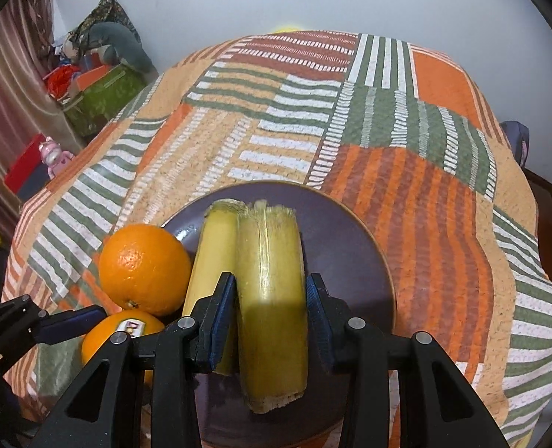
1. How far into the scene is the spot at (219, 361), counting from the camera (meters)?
0.070 meters
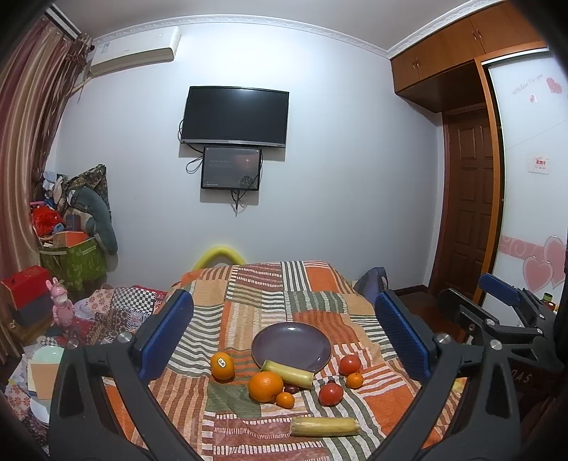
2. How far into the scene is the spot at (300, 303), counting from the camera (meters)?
0.707 meters
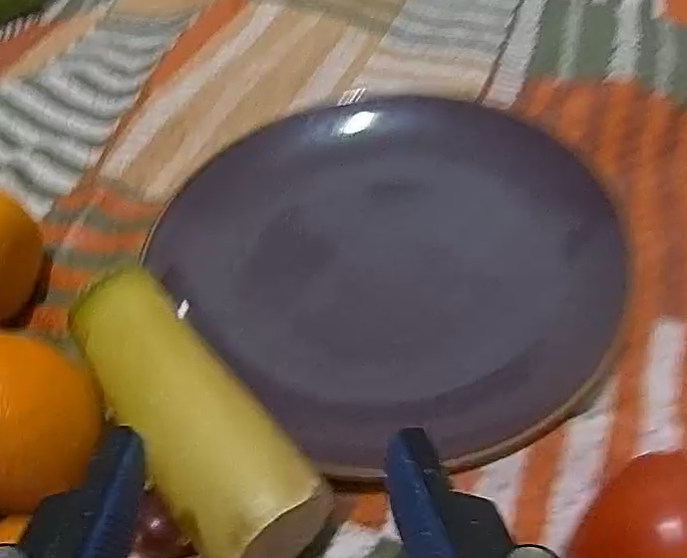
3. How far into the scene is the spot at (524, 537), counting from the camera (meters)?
0.159 meters
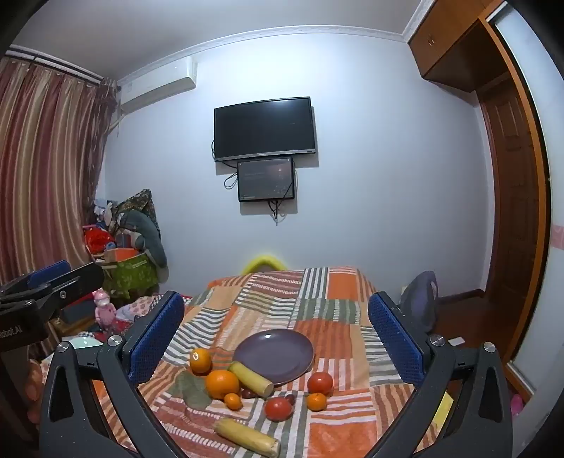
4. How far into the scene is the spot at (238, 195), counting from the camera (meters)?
1.503 meters
